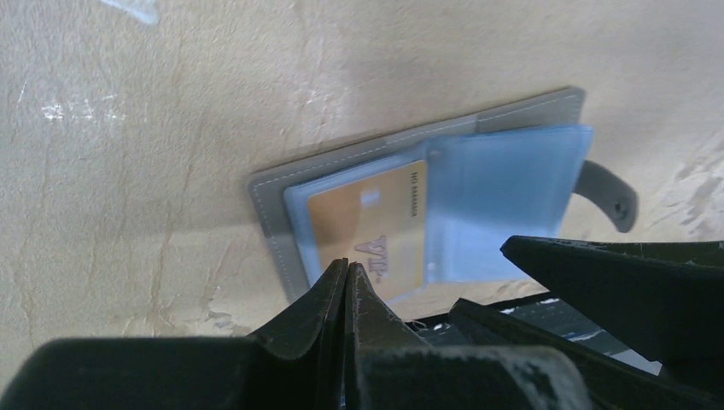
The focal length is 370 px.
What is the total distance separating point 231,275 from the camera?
6.71 inches

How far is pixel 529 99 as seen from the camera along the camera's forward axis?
0.554 ft

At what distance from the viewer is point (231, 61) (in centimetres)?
11.9

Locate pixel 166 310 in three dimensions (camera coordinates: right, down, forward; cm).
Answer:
(-9.4, 4.8, 16.9)

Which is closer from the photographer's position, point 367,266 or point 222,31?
point 222,31

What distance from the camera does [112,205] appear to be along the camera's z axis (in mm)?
133

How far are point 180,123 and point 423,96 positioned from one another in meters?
0.092

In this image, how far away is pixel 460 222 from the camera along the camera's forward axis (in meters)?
0.188

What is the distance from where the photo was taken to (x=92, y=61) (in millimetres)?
106

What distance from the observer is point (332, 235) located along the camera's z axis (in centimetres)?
16.4

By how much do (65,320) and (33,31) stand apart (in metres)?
0.117

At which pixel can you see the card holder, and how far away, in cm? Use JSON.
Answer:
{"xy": [478, 188], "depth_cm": 17.7}

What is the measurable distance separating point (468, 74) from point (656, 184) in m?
0.190

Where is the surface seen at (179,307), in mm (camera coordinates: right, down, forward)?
(-88, 46, 171)

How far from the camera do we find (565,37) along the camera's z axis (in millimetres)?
156

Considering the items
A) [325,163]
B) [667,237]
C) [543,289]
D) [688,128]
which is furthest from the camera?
[667,237]

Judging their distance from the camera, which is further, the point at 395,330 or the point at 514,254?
the point at 514,254

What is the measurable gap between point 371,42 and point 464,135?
6.0 centimetres
